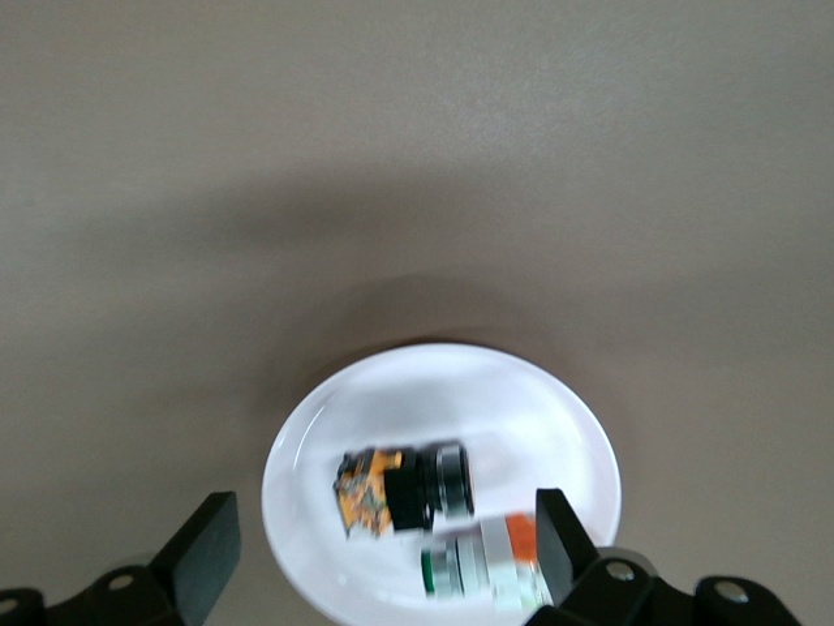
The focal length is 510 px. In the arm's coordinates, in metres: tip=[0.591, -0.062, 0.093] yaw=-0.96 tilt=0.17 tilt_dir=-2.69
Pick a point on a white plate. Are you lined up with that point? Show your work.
White plate: pixel (525, 429)
Spot straight below the gripper: (401, 380)
Offset right in the image ~ 0.065 m
Offset up in the image ~ -0.029 m
Image right, in the arm's axes = (cos(yaw), sin(yaw)) = (cos(-0.96), sin(-0.96)) = (0.574, -0.819)
Image up, in the arm's axes = (-sin(yaw), cos(yaw)) = (0.819, 0.574)
Move = offset right * image right + offset up * image up = 0.065 * (0.574, -0.819) + (-0.029) * (0.819, 0.574) = (0.014, -0.070) m
Target = tip + move = (0.591, -0.062) + (0.014, -0.070) = (0.605, -0.132) m
Distance to move = sqrt(0.014**2 + (-0.070)**2) = 0.071 m
Lined up (within 0.02 m)? 0.071 >= 0.02, so no
